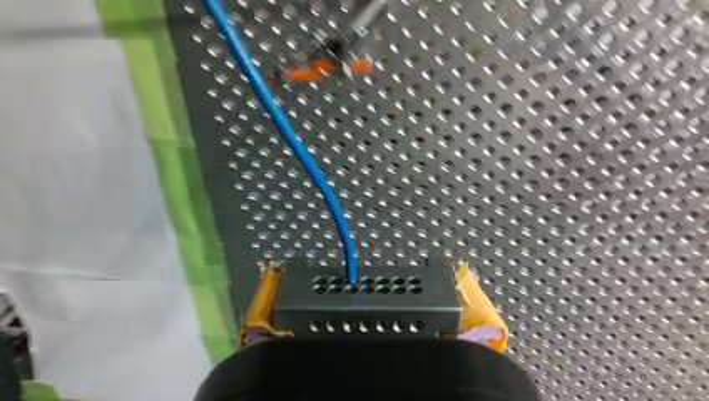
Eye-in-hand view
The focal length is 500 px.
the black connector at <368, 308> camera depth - 10.9 centimeters
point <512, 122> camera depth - 35.0 centimeters
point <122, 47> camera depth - 37.6 centimeters
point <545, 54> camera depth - 32.3 centimeters
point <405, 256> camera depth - 42.8 centimeters
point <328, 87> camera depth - 36.1 centimeters
